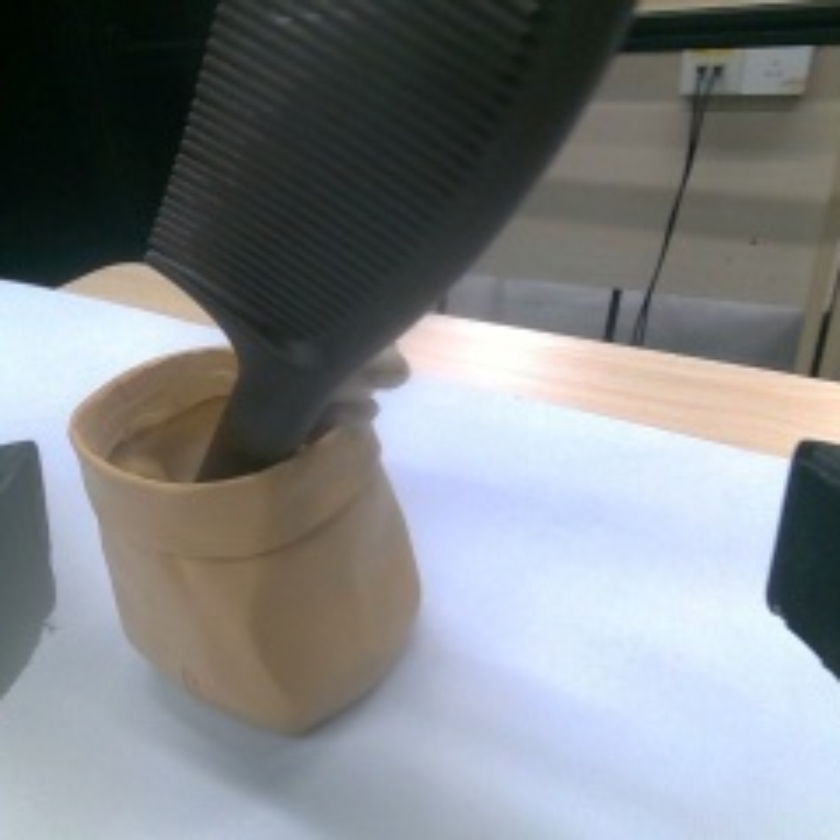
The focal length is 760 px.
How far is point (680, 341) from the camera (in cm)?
158.2
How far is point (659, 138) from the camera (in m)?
1.248
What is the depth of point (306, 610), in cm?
17.5
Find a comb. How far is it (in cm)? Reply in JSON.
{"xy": [386, 110], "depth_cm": 9.8}
